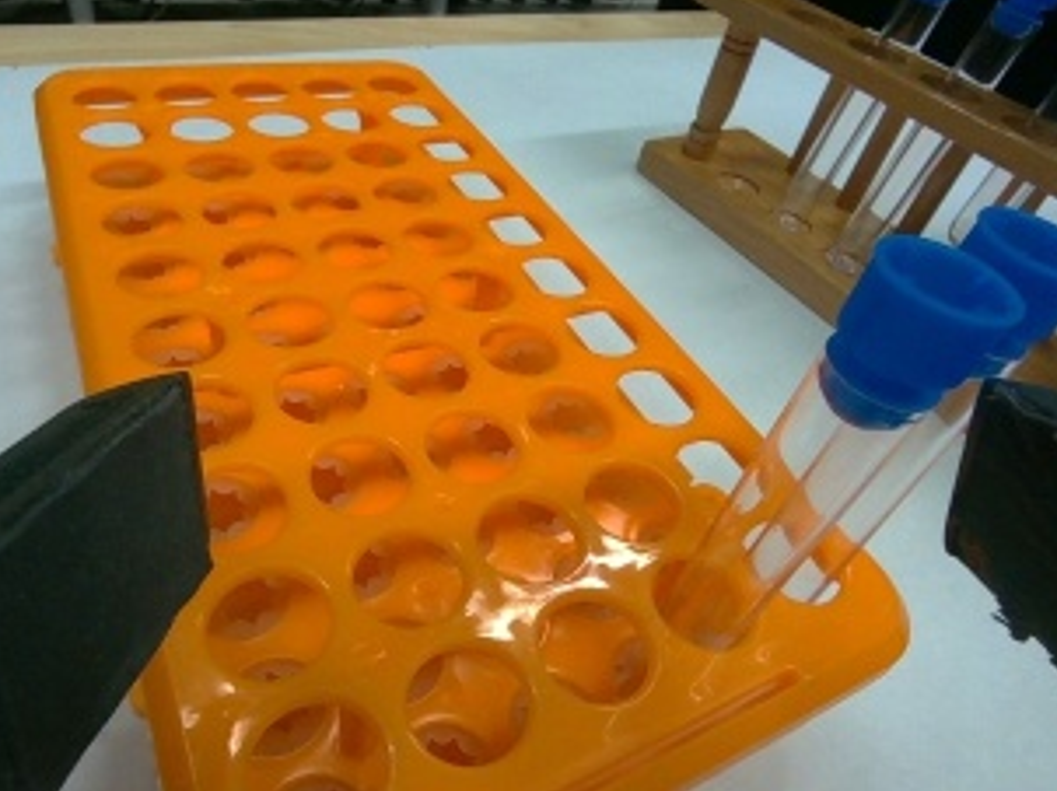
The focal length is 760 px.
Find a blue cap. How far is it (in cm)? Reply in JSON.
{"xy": [929, 313], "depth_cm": 7.9}
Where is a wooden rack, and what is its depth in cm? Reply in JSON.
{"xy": [719, 169], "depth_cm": 33.5}
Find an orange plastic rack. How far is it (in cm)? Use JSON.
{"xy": [463, 425], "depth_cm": 15.4}
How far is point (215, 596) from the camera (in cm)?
11.6
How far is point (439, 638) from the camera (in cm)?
11.8
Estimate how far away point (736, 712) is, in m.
0.118
